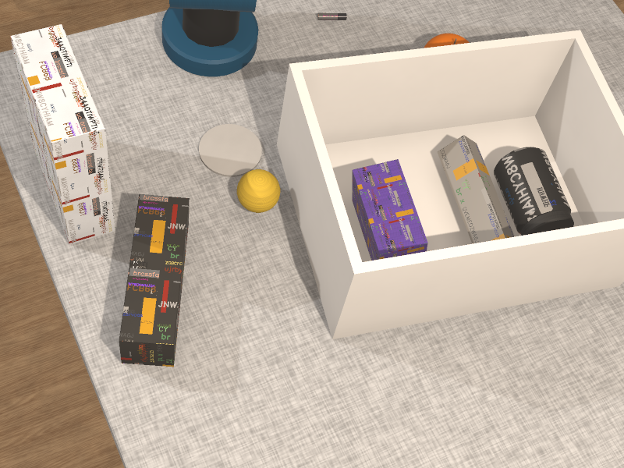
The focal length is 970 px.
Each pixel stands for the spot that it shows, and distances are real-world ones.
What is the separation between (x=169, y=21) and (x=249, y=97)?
6.23 inches

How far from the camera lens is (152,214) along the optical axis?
118.4 cm

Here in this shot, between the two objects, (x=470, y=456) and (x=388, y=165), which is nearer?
(x=470, y=456)

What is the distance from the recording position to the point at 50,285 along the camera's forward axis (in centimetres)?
221.3

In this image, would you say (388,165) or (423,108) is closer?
(388,165)

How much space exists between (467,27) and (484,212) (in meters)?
0.375

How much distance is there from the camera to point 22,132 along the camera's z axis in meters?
1.300

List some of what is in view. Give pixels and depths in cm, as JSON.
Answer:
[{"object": "ball", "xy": [258, 190], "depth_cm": 123.6}, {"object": "box", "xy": [474, 191], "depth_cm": 128.2}]

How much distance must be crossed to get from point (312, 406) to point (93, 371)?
0.262 metres

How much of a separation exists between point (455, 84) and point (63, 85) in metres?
0.521

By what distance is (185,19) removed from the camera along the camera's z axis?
53.39 inches

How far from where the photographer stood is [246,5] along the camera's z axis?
128.9 cm

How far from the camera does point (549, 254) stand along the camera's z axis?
1142 millimetres

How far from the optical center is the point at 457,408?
1.173 metres

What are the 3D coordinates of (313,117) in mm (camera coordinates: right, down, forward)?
(2, -139, 1158)

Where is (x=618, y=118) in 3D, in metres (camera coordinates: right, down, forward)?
(0.384, -0.145, 1.217)

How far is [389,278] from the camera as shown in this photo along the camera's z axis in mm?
1086

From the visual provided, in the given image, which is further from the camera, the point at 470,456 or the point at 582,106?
the point at 582,106
